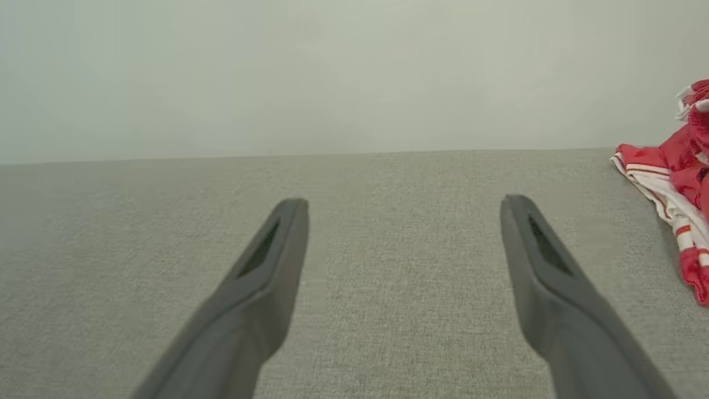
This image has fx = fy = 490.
The spot at pixel (398, 204) closer than the spot at pixel (417, 76)? Reply YES or NO.
=> YES
What's the length of the vector from the spot at pixel (609, 282) to the spot at pixel (620, 389) (inches)? Leave out the unit.
=> 9.2
Would you say the spot at pixel (620, 389) or the spot at pixel (656, 92) is farther from the camera?
=> spot at pixel (656, 92)
Which one is closer up, the spot at pixel (609, 282) or the spot at pixel (295, 82)?
=> spot at pixel (609, 282)
Depth of the spot at pixel (389, 17) from the viewer (inches)? Leave out the unit.
=> 22.6
What is the distance between the spot at pixel (295, 82) and the spot at pixel (656, 92), measured point to point (inches)? Leave out the unit.
=> 18.2
